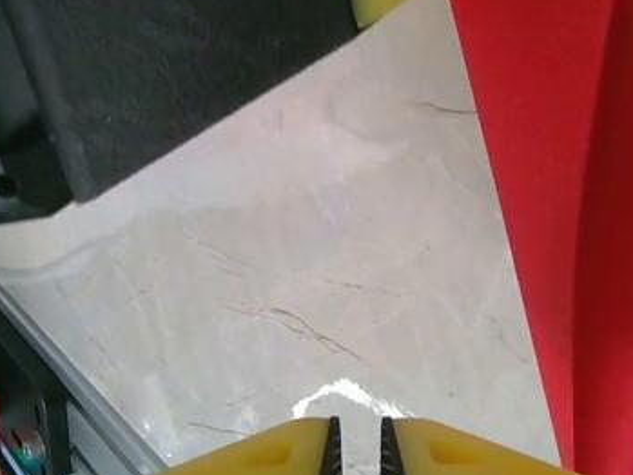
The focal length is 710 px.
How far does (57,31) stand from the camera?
2.41 inches

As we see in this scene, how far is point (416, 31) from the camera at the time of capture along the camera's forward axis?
130 millimetres

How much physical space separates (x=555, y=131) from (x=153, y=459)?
0.217 metres

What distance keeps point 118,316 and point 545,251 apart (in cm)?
18.9

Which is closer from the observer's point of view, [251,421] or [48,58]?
[48,58]

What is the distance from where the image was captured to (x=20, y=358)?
1.173 feet

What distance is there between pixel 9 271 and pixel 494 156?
1.000 ft

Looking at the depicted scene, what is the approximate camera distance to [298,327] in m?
0.182

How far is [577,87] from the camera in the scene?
0.106 m

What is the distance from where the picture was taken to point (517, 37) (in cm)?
11.1

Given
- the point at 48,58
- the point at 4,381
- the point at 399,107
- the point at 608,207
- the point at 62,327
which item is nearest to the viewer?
the point at 48,58

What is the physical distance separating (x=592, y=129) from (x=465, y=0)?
1.20 inches

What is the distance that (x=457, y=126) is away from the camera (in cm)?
12.8

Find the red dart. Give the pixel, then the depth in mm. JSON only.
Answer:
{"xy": [612, 200], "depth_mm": 107}

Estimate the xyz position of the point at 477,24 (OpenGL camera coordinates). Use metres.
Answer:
(0.027, 0.036, -0.116)

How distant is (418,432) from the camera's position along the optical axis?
0.275 feet

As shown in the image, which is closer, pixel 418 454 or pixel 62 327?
pixel 418 454

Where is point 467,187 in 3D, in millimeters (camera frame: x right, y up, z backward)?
(28, 9, -130)
